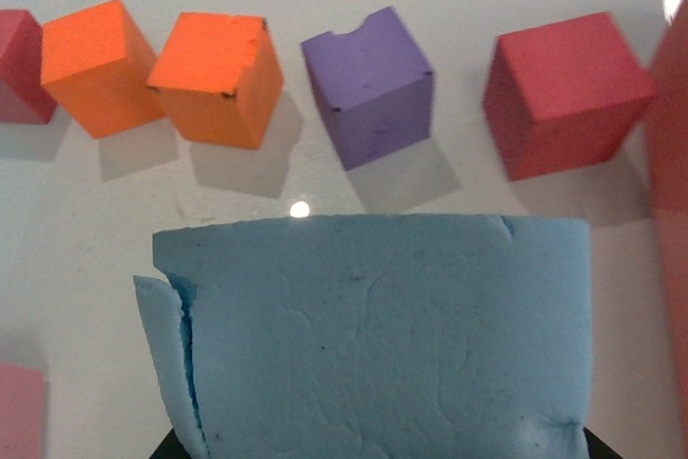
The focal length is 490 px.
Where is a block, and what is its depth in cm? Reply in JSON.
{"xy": [394, 369], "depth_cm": 6.7}
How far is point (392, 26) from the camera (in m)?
0.280
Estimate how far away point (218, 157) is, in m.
0.347
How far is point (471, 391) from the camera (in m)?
0.065
